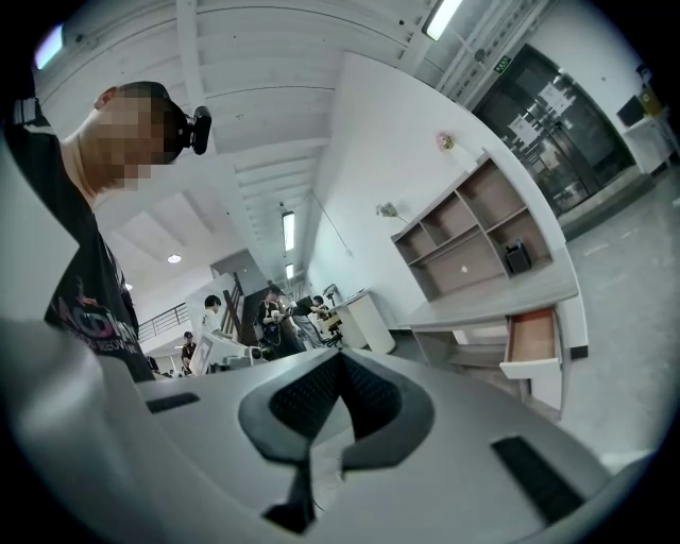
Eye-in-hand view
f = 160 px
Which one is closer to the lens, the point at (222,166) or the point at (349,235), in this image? The point at (222,166) is closer to the camera.
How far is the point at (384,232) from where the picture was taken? I'd say 105.7 cm.
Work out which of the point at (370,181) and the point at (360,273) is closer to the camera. It looks like the point at (370,181) is nearer.
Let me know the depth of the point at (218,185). The point at (218,185) sits about 100.2 cm away.
